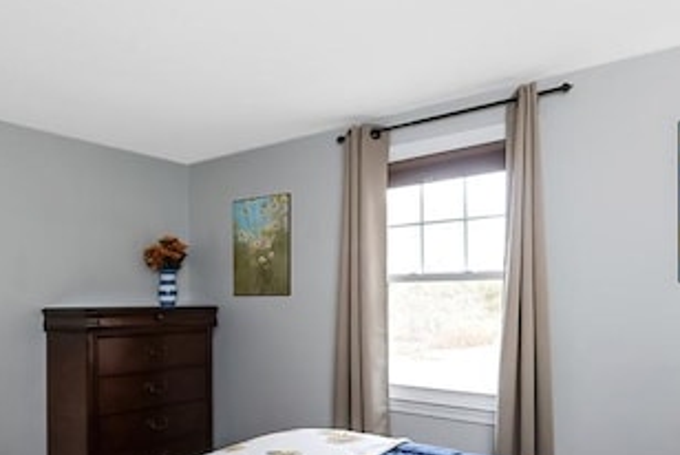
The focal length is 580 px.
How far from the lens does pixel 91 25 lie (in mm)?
2168

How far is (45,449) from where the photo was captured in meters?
3.06

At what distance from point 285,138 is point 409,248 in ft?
3.44

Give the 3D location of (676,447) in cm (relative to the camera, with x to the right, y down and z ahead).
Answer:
(136, 92, 259)

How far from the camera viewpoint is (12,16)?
205cm

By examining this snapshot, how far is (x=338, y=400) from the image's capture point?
3282mm

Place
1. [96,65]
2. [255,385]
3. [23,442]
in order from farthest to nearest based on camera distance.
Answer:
1. [255,385]
2. [23,442]
3. [96,65]

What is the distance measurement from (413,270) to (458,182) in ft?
1.75

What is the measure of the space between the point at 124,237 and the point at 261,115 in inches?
49.5

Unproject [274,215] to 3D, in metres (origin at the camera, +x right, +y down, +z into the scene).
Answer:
(-0.44, -0.07, 3.77)

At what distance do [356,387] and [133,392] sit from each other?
1.28 metres

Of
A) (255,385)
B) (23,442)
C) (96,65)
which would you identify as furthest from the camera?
(255,385)

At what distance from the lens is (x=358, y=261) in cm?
333

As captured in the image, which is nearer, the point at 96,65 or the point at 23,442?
the point at 96,65

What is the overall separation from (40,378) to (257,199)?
1.76 metres

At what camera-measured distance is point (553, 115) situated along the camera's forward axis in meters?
2.98

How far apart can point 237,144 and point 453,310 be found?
1.72 meters

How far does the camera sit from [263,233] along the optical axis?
3.80 m

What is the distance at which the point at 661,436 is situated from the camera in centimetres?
262

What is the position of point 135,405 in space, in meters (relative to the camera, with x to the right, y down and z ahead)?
(-1.19, 1.03, 3.15)

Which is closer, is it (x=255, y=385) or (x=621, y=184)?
(x=621, y=184)

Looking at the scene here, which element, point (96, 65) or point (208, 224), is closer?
point (96, 65)

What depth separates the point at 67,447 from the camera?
2967 mm
